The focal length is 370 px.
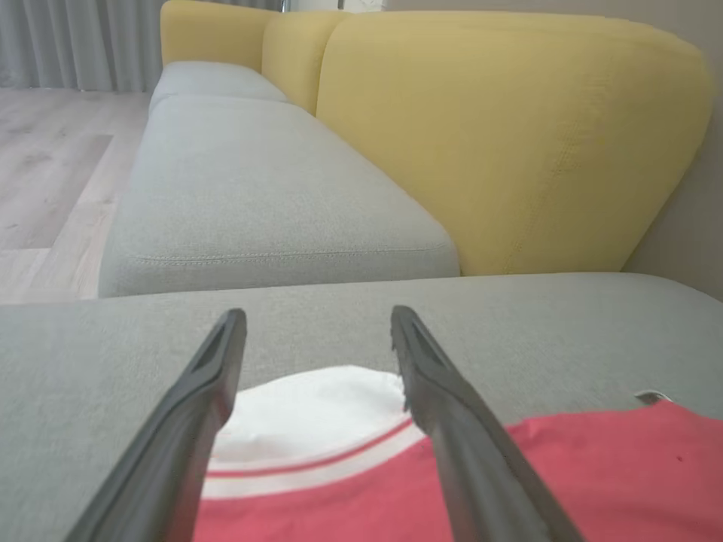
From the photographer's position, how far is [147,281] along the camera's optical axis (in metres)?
0.440

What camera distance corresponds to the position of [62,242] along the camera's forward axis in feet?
3.245

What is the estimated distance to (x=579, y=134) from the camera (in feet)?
1.779

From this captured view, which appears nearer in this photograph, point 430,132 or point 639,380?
point 639,380

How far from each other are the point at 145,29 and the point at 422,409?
3764 millimetres

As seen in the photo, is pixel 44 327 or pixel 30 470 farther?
pixel 44 327

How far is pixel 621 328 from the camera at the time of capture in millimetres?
417

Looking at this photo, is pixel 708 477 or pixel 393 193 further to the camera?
pixel 393 193

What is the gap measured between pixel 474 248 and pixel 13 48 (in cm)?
373.9

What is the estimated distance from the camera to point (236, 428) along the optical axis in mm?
201

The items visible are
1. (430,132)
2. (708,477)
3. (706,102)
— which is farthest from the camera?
(430,132)

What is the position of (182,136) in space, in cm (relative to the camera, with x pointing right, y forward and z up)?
(-40.0, 79.1, 30.3)

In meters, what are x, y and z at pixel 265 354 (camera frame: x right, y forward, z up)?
(-0.076, 0.283, -0.066)

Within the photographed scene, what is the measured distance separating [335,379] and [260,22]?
2673 millimetres

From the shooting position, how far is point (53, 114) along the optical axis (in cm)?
206.4

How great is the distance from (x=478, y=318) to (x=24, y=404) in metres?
0.381

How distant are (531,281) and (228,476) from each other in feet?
1.425

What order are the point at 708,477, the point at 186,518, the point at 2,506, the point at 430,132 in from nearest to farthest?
the point at 186,518 → the point at 2,506 → the point at 708,477 → the point at 430,132

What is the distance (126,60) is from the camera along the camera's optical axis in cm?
281.4

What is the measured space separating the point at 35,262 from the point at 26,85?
286.0cm

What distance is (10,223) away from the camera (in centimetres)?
101.2

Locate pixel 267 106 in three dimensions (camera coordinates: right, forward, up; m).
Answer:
(-0.316, 1.225, 0.554)

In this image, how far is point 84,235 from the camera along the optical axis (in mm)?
1046
